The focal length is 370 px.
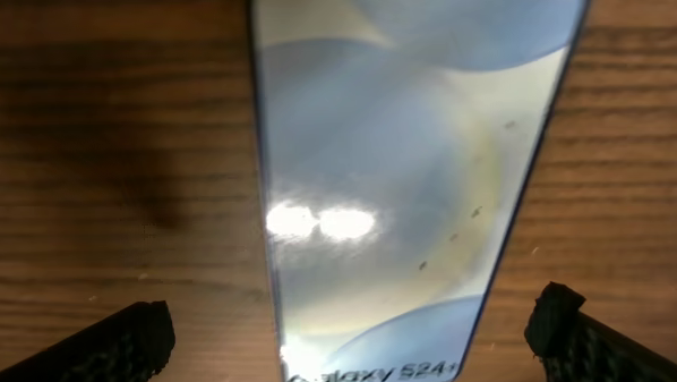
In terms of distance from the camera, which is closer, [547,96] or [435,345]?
[547,96]

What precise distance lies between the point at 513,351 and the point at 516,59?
0.14m

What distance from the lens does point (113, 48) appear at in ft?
0.27

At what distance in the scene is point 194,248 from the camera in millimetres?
114

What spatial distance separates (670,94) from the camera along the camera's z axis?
10.6cm

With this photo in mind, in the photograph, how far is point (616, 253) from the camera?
14.0 cm

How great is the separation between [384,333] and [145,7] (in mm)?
123

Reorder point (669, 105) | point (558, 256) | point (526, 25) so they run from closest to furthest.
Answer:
point (526, 25), point (669, 105), point (558, 256)

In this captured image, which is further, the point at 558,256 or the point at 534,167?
the point at 558,256

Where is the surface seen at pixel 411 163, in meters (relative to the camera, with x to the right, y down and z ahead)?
(0.020, -0.007, 0.101)

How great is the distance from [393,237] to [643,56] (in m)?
0.08

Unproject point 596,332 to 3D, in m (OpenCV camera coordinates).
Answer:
(0.051, 0.028, 0.072)

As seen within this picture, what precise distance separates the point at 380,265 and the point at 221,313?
6.0cm

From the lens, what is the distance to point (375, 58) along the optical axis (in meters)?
0.09

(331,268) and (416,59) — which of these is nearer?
(416,59)

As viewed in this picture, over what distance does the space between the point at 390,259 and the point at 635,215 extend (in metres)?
0.09

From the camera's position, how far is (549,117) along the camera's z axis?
10.5 cm

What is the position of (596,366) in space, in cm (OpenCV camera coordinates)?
(4.8, 3.3, 6.8)

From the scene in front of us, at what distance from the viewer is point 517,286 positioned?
0.469 feet

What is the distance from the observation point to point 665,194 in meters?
0.13

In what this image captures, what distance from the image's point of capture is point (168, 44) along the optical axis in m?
0.08

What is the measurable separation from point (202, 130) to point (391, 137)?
0.05 metres

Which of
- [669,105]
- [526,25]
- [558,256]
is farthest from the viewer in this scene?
[558,256]
